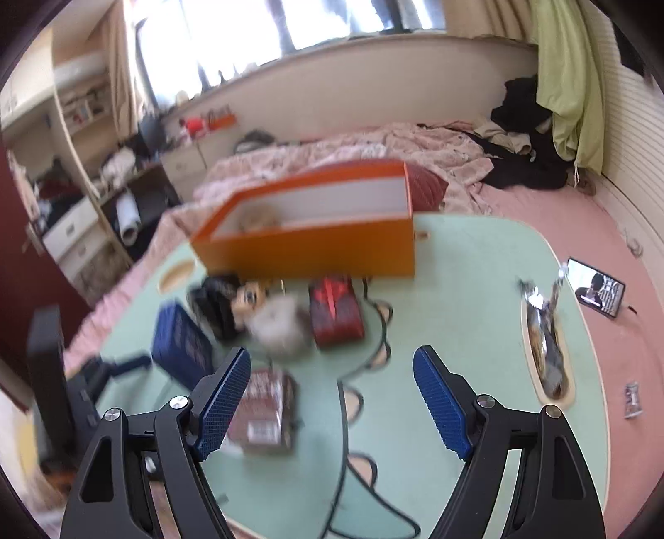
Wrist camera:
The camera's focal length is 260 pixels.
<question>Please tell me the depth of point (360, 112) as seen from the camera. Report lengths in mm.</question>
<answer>1166</answer>
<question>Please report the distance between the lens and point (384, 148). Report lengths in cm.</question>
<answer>64.4</answer>
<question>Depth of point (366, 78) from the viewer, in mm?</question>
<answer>1021</answer>
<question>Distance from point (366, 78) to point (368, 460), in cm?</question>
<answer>148.5</answer>
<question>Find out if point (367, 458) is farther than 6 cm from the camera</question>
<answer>yes</answer>
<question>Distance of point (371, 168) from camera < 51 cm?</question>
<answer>yes</answer>
